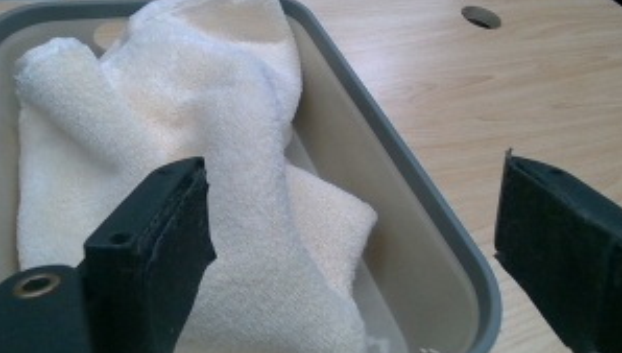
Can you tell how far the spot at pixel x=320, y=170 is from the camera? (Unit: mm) 318 millimetres
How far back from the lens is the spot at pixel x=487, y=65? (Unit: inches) 18.2 inches
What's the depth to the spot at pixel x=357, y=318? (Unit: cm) 19.7 centimetres
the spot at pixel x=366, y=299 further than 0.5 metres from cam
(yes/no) no
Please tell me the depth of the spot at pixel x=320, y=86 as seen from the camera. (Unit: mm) 298 millimetres
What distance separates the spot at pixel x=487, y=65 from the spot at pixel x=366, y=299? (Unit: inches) 12.0 inches
